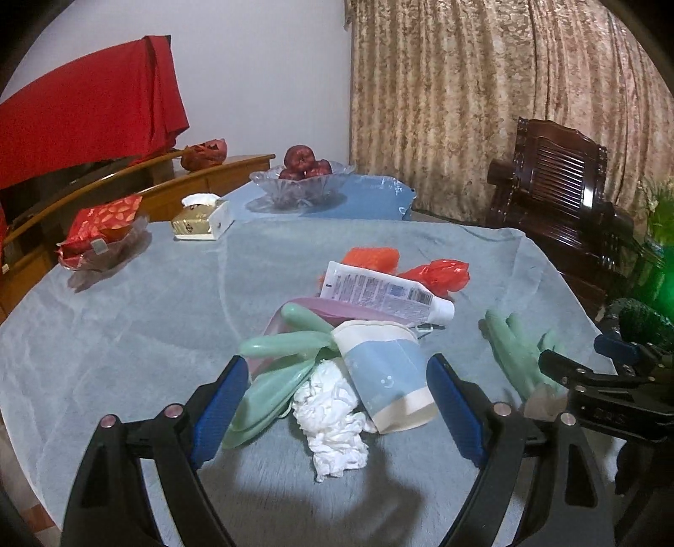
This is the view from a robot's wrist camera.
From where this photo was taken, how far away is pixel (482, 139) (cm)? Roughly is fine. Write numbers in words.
one hundred fifty-one centimetres
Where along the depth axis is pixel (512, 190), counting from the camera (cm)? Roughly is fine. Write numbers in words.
one hundred one centimetres
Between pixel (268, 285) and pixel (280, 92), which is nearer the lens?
pixel (268, 285)
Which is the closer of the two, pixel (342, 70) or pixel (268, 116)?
pixel (268, 116)
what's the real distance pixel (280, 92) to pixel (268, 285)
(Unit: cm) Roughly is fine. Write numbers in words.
one hundred ninety centimetres
